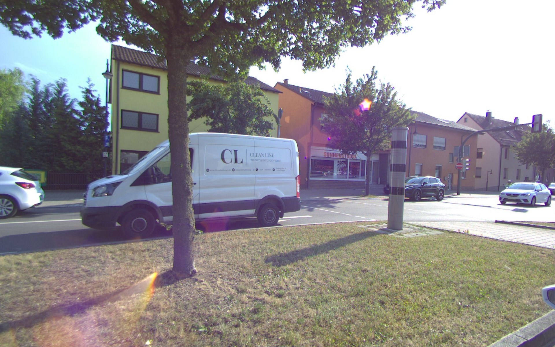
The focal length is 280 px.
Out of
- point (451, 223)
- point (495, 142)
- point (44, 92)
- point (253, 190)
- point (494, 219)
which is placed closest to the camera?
point (253, 190)

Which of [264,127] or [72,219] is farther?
[264,127]

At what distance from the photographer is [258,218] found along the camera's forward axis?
8.98 m

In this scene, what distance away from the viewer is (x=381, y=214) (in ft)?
34.9

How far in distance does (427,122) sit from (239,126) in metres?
23.4

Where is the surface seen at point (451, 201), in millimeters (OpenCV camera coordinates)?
(10258, 1512, 16943)

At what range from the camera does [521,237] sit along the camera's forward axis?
7.18 meters

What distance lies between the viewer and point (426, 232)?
7.23 metres

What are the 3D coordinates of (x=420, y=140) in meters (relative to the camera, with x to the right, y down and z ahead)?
(15.29, -3.60, 30.84)

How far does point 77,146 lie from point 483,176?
45.9 m

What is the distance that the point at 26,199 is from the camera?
27.1ft

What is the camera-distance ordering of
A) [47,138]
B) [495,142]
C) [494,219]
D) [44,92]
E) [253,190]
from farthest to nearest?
[495,142] → [44,92] → [47,138] → [494,219] → [253,190]

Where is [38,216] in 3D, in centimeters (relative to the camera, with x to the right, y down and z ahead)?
(-700, 114, 826)

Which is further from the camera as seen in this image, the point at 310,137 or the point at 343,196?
the point at 310,137

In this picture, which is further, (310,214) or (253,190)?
(310,214)

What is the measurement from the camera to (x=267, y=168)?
7788 millimetres

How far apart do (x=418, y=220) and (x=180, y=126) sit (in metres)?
8.52

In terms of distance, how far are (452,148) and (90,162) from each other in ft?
98.1

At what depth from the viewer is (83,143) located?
1586cm

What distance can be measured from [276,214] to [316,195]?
34.2 ft

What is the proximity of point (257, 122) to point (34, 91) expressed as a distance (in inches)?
580

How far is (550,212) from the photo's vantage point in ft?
42.7

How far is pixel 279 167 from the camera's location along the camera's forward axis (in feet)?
26.3
